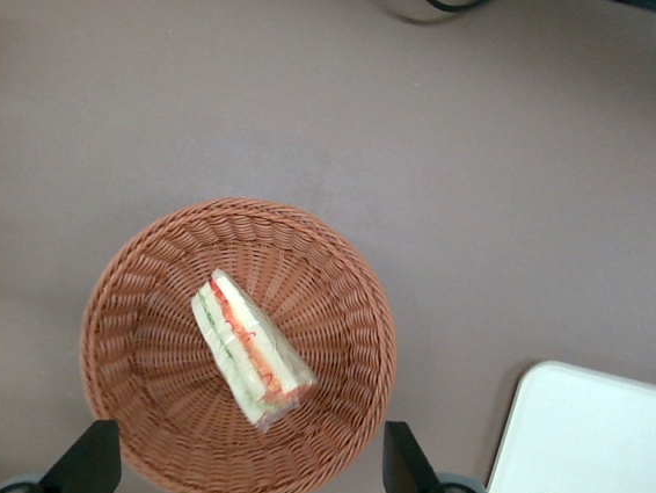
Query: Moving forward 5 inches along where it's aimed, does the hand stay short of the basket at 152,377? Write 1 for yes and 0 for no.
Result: 1
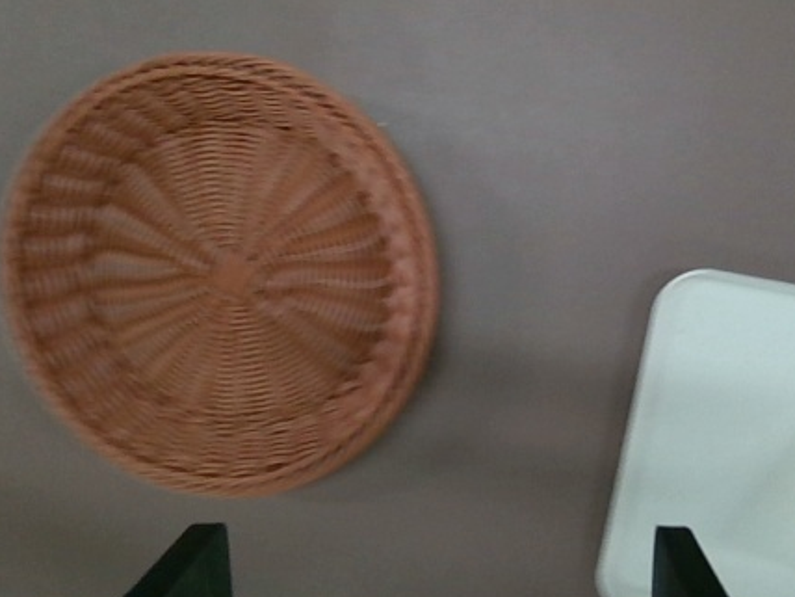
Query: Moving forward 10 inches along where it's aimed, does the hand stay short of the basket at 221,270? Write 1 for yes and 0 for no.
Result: 1
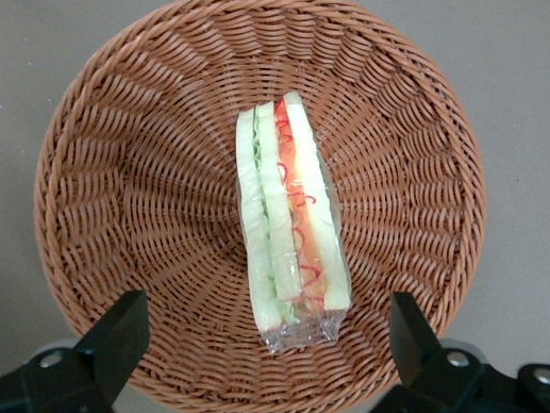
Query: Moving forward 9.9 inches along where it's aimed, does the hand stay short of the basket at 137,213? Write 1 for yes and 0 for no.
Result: 0
